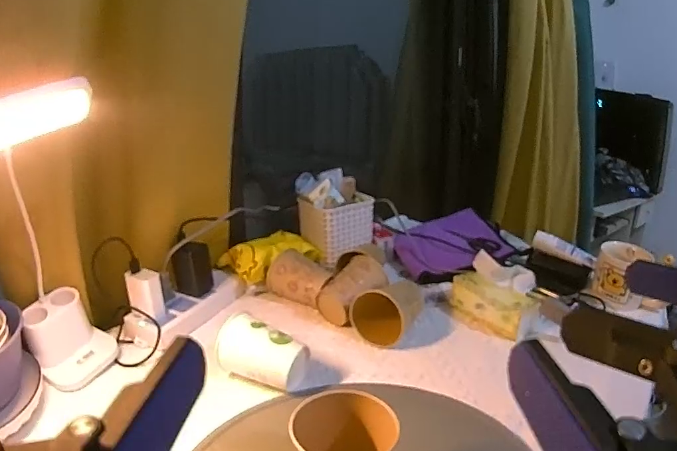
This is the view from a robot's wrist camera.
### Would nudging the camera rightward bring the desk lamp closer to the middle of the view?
no

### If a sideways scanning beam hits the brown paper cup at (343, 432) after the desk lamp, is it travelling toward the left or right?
right

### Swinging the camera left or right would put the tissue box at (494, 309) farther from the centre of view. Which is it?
left

